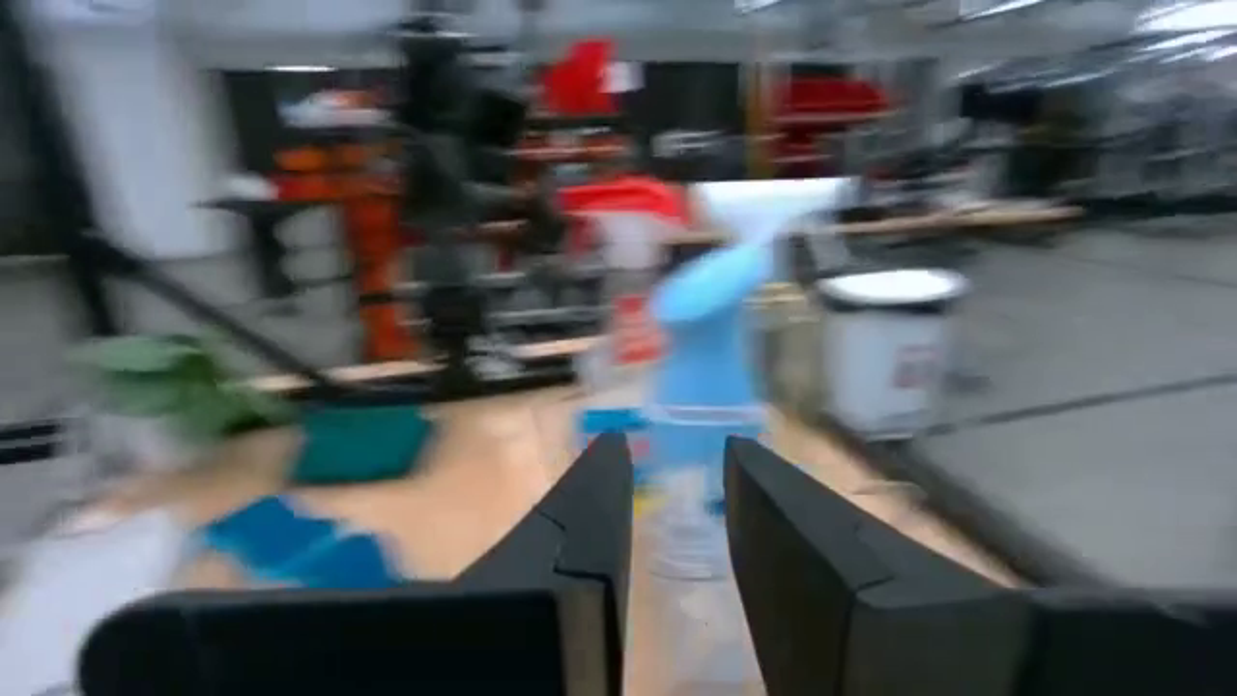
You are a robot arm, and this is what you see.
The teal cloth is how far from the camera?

Around 0.641 m.

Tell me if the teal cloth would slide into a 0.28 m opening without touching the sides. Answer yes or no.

Yes.

